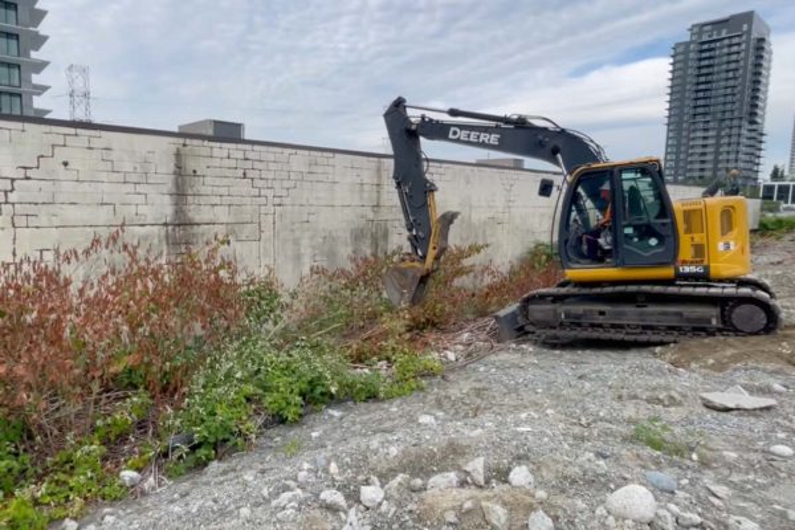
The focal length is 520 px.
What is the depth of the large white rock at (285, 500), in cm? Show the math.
Edges: (271, 504), (303, 495)
Actual size ≈ 19.0 cm
Apparent size = √((303 − 271)² + (504 − 495)²) = 33 px
Depth = focal length × actual size / apparent size = 520 × 19.0 / 33 = 299.4 cm
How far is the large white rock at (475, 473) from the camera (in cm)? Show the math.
Edges: (479, 456), (479, 486)
Actual size ≈ 17.7 cm
Apparent size = 486 − 456 = 30 px
Depth = focal length × actual size / apparent size = 520 × 17.7 / 30 = 306.8 cm
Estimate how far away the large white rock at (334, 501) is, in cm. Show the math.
Edges: (319, 495), (347, 506)
Actual size ≈ 16.7 cm
Apparent size = √((347 − 319)² + (506 − 495)²) = 30 px
Depth = focal length × actual size / apparent size = 520 × 16.7 / 30 = 289.5 cm
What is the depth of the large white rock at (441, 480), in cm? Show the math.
Edges: (426, 483), (460, 479)
Actual size ≈ 19.6 cm
Apparent size = √((460 − 426)² + (483 − 479)²) = 34 px
Depth = focal length × actual size / apparent size = 520 × 19.6 / 34 = 299.8 cm
